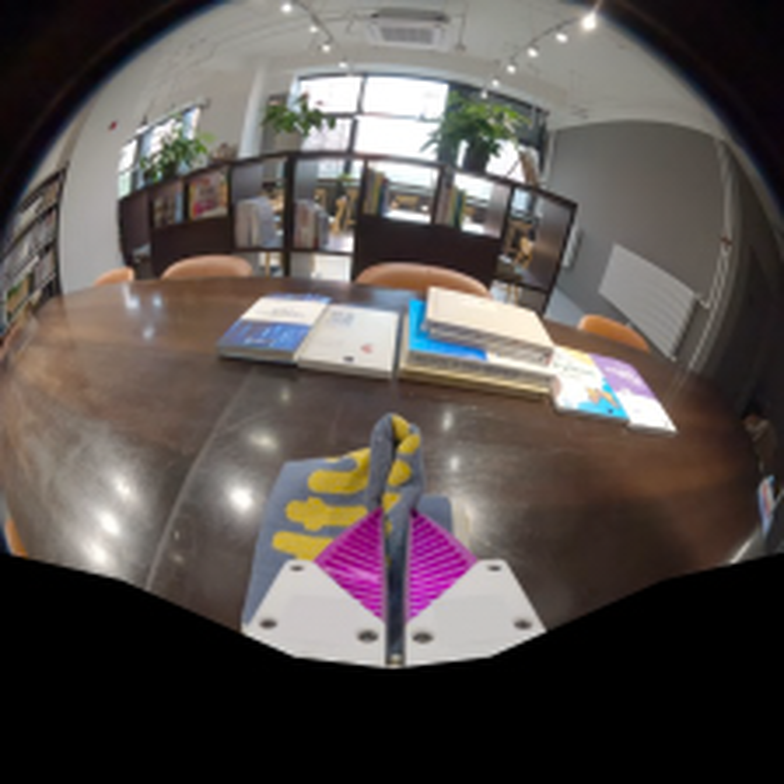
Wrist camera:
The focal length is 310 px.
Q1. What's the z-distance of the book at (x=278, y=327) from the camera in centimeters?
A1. 50 cm.

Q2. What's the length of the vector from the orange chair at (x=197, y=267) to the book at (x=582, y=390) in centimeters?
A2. About 112 cm.

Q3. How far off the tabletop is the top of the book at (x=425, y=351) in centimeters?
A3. It reaches 5 cm.

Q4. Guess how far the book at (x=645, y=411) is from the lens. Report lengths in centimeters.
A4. It's roughly 49 cm from the lens.

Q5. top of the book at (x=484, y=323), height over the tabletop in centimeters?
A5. Its top is 9 cm up.

